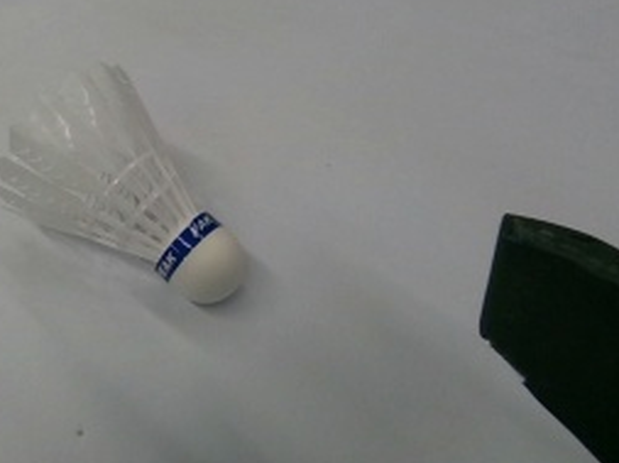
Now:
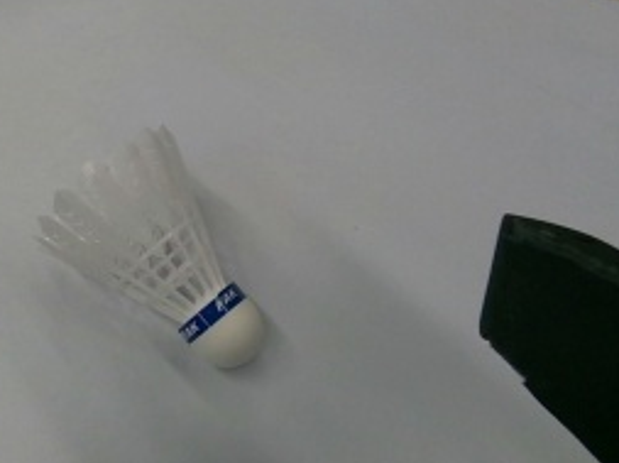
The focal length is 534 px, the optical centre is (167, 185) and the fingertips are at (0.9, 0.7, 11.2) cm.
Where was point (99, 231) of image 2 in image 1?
[58, 165]
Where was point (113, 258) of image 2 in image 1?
[77, 193]
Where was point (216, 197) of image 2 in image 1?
[184, 150]
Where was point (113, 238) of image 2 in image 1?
[74, 171]
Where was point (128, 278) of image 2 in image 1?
[95, 215]
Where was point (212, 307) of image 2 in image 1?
[186, 234]
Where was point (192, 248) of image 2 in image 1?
[160, 178]
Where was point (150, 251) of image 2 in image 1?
[115, 181]
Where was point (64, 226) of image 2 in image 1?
[22, 165]
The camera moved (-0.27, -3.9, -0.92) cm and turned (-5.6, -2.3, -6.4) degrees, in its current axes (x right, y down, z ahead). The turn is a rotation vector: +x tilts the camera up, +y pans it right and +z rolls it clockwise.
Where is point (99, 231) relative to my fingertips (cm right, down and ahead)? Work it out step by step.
Same point in image 1: (58, 165)
Lens distortion: small
With the camera's turn undone = (58, 165) rotated by (5.6, 2.3, 6.4) degrees = (85, 102)
Parallax in y = 102 - 231 = -129 px
Pixels from centre = 102 - 185 = -83 px
Depth = (focal length · move down - pixels from centre · move ahead) / parallax = (534 · (-3.9) - (-83) · (-0.92)) / (-129) = (-2082.6 - 76.36) / (-129) = -2158.96 / (-129) = 16.7 cm
Right of the camera = (x - centre x) · depth / focal length = (99 - 167) · 16.7 / 534 = -2.1 cm
Down from the camera = (y - centre y) · depth / focal length = (231 - 185) · 16.7 / 534 = 1.4 cm
From the fingertips = (right, down, depth) - fingertips = (-2.1, 1.4, 16.7) - (0.9, 0.7, 11.2) = (-3.0, 0.7, 5.5) cm
Between the fingers? no
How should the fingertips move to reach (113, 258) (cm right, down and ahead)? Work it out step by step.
Same point in image 1: (77, 193)
Lens distortion: small
With the camera's turn undone = (77, 193) rotated by (5.6, 2.3, 6.4) degrees = (101, 132)
Parallax in y = 132 - 258 = -126 px
Pixels from centre = 132 - 185 = -53 px
Depth = (focal length · move down - pixels from centre · move ahead) / parallax = (534 · (-3.9) - (-53) · (-0.92)) / (-126) = (-2082.6 - 48.76) / (-126) = -2131.36 / (-126) = 16.9 cm
Right of the camera = (x - centre x) · depth / focal length = (113 - 167) · 16.9 / 534 = -1.7 cm
Down from the camera = (y - centre y) · depth / focal length = (258 - 185) · 16.9 / 534 = 2.3 cm
From the fingertips = (right, down, depth) - fingertips = (-1.7, 2.3, 16.9) - (0.9, 0.7, 11.2) = (-2.6, 1.6, 5.7) cm
Between the fingers? no
